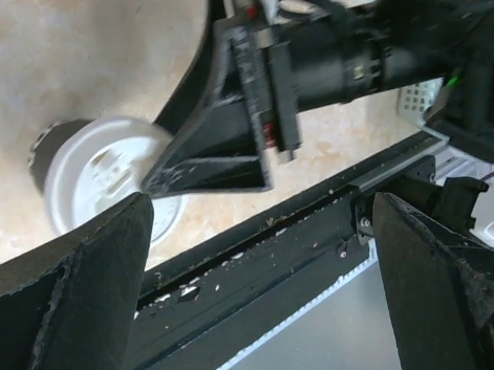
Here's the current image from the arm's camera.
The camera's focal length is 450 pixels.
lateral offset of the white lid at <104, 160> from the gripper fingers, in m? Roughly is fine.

Best guess: 0.09 m to the left.

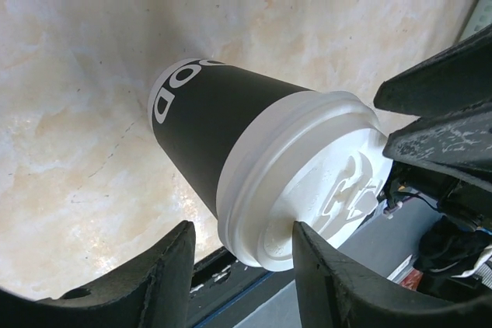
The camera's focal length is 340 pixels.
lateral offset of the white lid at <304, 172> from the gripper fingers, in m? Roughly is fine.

Best guess: 0.02 m to the right.

